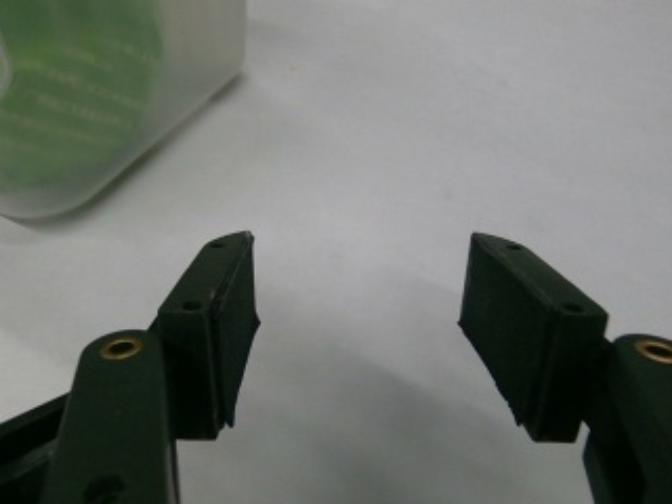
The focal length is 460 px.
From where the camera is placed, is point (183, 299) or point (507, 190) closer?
point (183, 299)

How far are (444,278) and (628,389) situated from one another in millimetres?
84

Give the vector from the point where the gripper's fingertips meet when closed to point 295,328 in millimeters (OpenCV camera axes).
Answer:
(-17, 16, 18)

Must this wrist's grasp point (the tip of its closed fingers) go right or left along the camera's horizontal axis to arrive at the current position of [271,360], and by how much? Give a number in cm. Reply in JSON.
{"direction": "left", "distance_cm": 2.3}

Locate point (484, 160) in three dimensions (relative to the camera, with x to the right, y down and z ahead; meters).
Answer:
(0.059, -0.037, 0.185)

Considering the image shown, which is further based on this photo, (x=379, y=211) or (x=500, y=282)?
(x=379, y=211)

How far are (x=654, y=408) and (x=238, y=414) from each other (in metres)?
0.088

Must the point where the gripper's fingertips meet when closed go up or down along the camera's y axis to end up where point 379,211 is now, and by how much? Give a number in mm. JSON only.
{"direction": "up", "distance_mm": 21}

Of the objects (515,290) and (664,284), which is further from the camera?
(664,284)

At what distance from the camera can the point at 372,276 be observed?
0.475 feet

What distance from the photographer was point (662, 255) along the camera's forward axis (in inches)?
6.18

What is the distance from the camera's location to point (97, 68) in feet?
0.423

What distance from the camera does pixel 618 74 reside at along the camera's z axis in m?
0.235

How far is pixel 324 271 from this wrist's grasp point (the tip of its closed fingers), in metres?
0.033

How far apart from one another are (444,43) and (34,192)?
8.32 inches

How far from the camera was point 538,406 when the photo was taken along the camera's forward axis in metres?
0.076

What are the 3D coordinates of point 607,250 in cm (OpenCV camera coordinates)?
(9.2, 0.0, 15.7)

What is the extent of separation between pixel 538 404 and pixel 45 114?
0.448ft

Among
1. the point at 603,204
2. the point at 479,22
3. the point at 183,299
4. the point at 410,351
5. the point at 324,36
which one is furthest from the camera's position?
the point at 479,22

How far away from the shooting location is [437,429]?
115 mm

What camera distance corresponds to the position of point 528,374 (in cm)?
7.8

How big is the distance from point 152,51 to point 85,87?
0.097 feet

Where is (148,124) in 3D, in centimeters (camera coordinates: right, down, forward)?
(-6.7, -4.5, 16.1)

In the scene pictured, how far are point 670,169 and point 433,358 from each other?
0.456 ft

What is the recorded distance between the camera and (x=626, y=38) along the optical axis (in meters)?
0.263

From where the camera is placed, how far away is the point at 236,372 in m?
0.081

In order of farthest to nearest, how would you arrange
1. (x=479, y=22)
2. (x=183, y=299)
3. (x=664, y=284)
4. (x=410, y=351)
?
(x=479, y=22)
(x=664, y=284)
(x=410, y=351)
(x=183, y=299)
